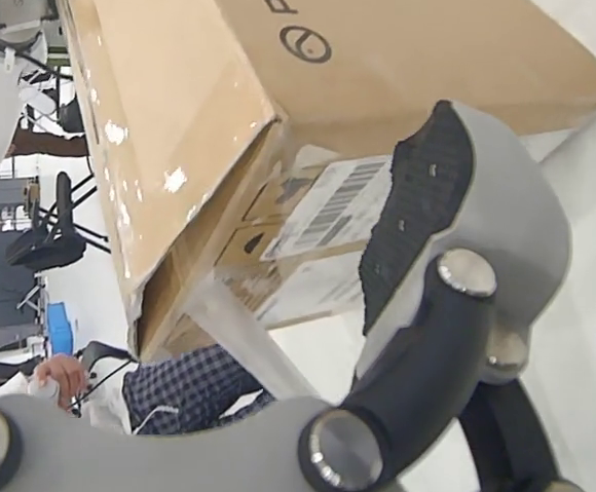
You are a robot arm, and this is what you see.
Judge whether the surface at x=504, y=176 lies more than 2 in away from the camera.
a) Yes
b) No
a)
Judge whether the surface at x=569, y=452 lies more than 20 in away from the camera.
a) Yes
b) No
b)
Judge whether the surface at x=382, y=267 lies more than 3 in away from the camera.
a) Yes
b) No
a)
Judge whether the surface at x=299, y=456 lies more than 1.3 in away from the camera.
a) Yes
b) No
a)
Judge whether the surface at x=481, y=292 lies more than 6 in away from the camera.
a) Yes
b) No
b)
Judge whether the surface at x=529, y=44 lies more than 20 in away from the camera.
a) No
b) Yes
a)
